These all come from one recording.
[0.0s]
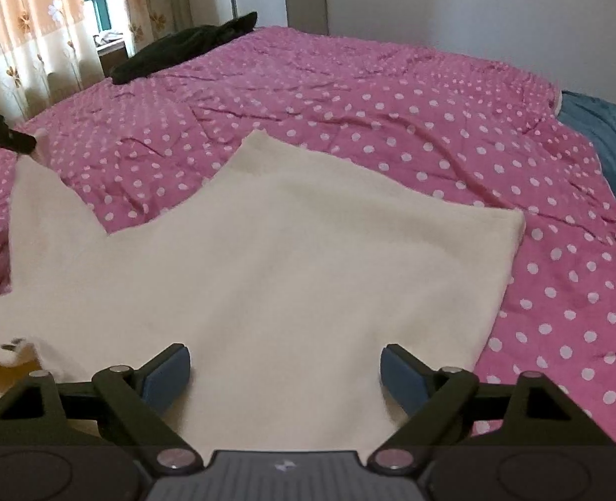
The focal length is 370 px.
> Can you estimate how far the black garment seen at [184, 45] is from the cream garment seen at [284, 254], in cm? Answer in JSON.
{"result_cm": 114.7}
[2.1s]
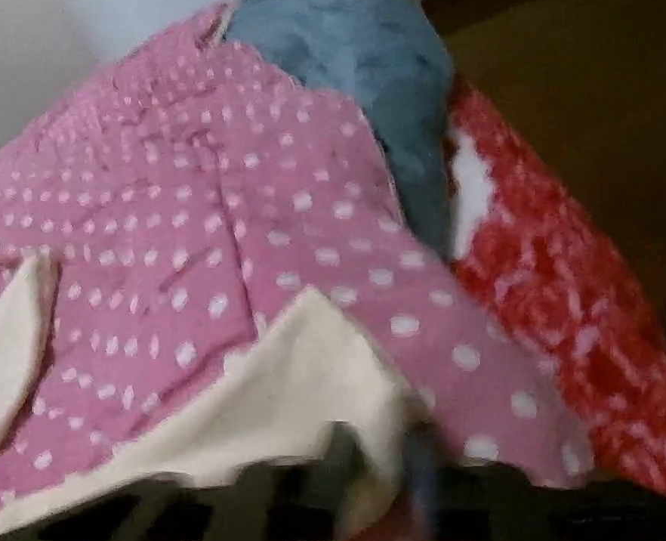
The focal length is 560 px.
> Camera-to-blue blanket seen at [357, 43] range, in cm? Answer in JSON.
{"result_cm": 57.2}
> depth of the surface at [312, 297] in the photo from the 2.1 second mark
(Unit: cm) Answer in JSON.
{"result_cm": 16.4}
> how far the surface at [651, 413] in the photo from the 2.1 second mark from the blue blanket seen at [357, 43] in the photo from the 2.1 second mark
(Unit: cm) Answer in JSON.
{"result_cm": 47.1}
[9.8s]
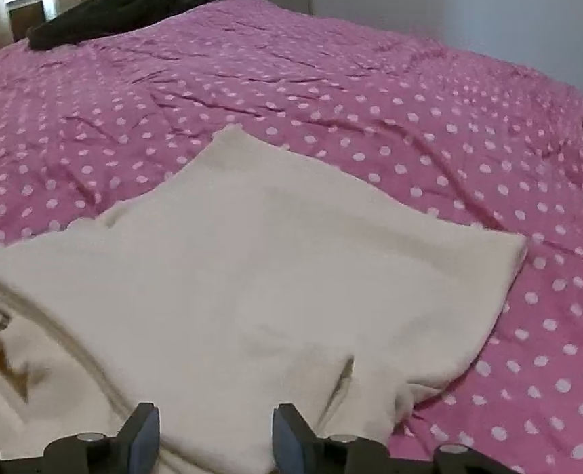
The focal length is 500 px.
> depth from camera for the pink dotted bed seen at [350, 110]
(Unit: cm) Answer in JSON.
{"result_cm": 46.9}
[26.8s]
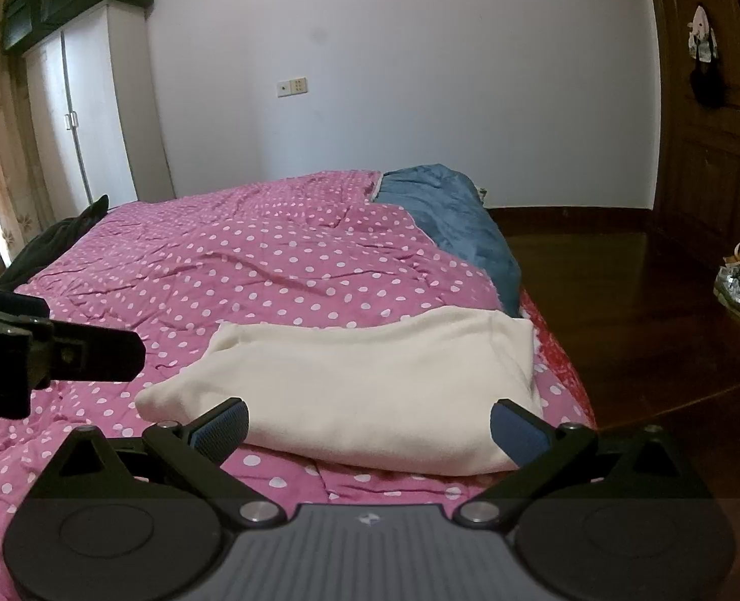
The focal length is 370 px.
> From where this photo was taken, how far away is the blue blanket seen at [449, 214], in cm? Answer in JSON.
{"result_cm": 80.3}
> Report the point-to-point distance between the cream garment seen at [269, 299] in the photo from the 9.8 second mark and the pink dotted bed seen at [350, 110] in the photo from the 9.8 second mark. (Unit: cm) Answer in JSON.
{"result_cm": 24.9}
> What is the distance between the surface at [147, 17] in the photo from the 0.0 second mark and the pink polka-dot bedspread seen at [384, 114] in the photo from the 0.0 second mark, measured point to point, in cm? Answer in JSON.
{"result_cm": 216.5}
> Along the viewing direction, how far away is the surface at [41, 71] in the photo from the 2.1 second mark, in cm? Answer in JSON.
{"result_cm": 196.7}
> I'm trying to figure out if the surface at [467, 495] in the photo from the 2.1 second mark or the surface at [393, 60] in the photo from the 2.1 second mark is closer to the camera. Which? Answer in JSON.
{"result": "surface at [467, 495] in the photo from the 2.1 second mark"}
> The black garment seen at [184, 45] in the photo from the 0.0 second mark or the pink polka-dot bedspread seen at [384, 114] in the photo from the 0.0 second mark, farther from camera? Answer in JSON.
{"result": "black garment"}
